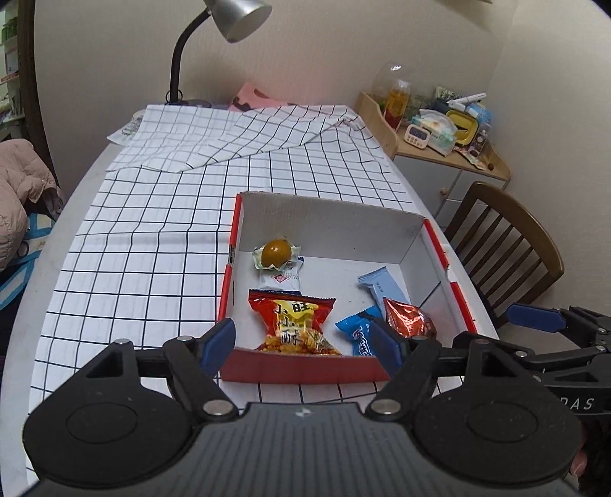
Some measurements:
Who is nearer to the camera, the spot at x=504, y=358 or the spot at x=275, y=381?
The spot at x=504, y=358, by the look of it.

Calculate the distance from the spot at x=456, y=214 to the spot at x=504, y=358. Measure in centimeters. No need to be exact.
I'd say 100 cm.

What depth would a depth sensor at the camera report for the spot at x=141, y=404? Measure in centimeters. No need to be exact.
Maybe 5 cm.

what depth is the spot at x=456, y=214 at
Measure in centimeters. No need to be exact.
Depth: 93 cm.

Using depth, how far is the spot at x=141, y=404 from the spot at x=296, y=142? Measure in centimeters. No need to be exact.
About 73 cm apart.

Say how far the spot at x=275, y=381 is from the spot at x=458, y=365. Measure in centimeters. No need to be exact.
Best guess: 25 cm.

